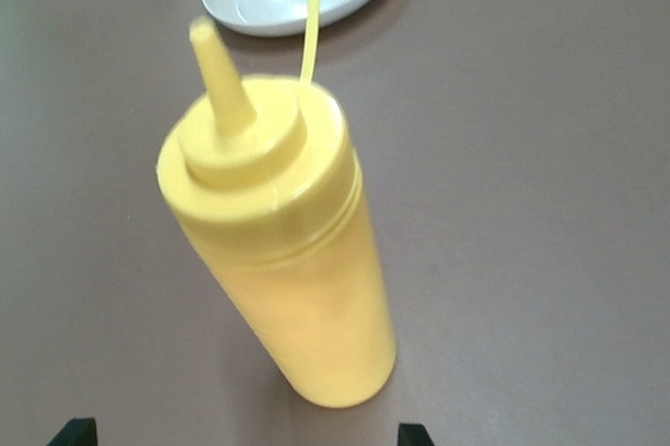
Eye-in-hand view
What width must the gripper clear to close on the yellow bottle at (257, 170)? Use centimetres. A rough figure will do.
6
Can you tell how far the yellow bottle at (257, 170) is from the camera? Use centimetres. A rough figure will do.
14
